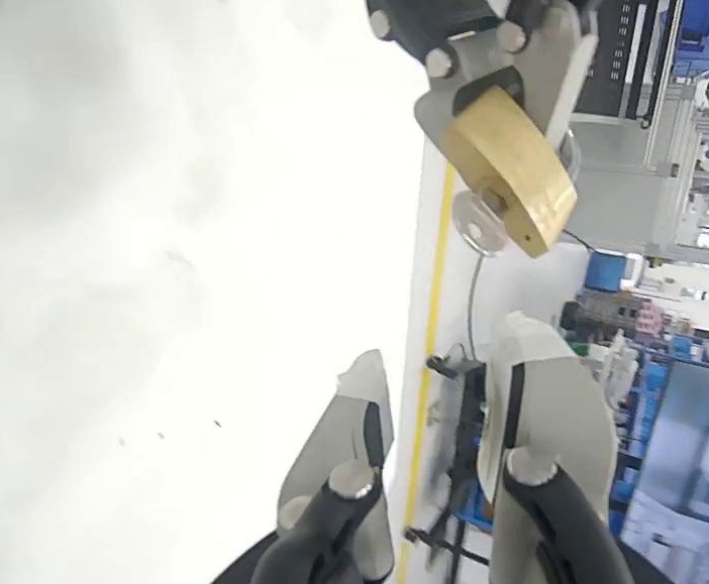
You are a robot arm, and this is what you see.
Prompt: how far is the spot at pixel (581, 231) from the spot at pixel (145, 458) in real life
(Unit: feet)
Response: Between the spot at pixel (145, 458) and the spot at pixel (581, 231), the distance is 10.1 feet.

Prompt: The spot at pixel (523, 219) — depth? (Unit: feet)
Response: The depth of the spot at pixel (523, 219) is 0.4 feet.

Prompt: Is the distance from the camera to the spot at pixel (704, 542) smaller than the distance from the camera to the spot at pixel (530, 427)? Reply YES or NO.
Response: NO

Prompt: From where the camera sits, does the spot at pixel (694, 458) lie nearer than the spot at pixel (581, 231)? Reply YES or NO.
Response: YES

